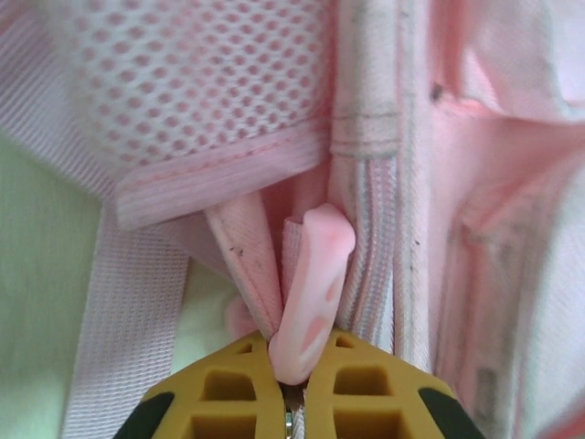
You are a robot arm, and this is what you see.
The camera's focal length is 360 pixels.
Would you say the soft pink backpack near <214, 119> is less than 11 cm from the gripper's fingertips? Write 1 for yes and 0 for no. 1
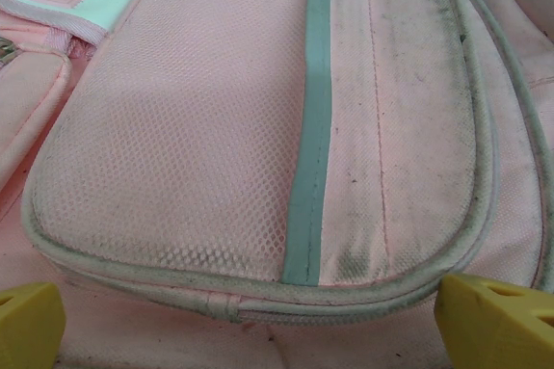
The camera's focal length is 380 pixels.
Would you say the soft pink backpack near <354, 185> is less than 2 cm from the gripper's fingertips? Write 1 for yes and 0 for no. 0
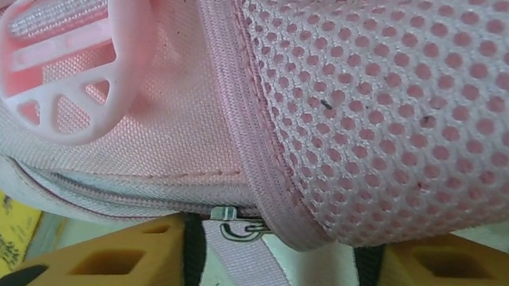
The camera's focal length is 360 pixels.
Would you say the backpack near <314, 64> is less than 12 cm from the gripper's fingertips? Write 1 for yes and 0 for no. 1
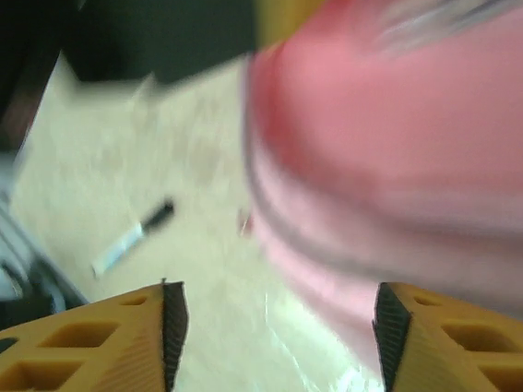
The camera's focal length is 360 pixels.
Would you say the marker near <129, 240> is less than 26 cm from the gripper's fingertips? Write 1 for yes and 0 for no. 0
